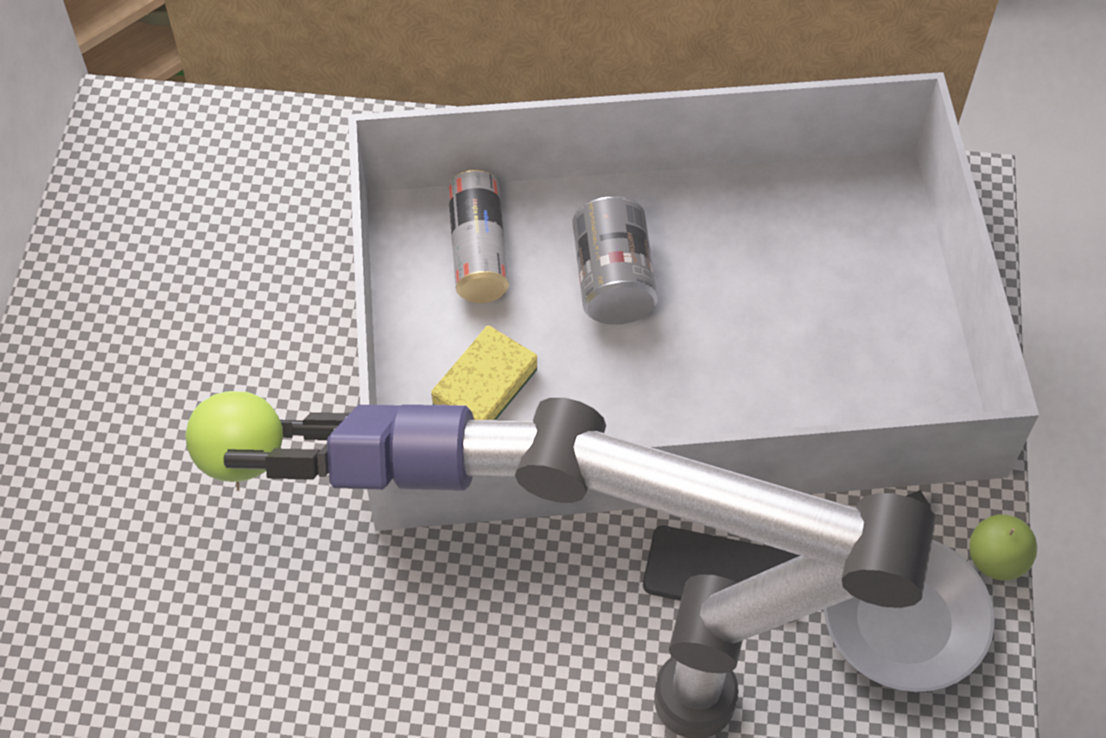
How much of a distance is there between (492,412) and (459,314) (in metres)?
0.132

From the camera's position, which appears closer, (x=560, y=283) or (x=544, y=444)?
(x=544, y=444)

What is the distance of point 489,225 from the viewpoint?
170.0 cm

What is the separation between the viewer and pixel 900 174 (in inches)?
70.83

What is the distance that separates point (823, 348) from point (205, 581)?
63.7 cm

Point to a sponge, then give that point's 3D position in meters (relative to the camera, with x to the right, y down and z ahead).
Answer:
[486, 375], at (-0.064, 0.006, 1.635)

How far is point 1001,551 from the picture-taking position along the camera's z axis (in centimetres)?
152.0

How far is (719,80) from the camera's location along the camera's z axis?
2.224 metres

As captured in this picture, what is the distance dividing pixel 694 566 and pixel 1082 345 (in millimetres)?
1202

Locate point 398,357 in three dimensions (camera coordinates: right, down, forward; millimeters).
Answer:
(-152, -12, 1679)

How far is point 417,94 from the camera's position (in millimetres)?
2314

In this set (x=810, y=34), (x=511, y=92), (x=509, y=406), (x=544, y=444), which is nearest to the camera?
(x=544, y=444)

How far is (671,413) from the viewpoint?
164.7 cm

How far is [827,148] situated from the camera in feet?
5.890

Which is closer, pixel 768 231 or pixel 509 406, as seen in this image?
pixel 509 406

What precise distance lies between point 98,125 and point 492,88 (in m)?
0.621

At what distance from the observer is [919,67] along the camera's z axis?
2.163 meters

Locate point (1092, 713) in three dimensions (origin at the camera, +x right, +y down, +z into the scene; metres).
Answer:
(0.711, 0.454, 2.241)
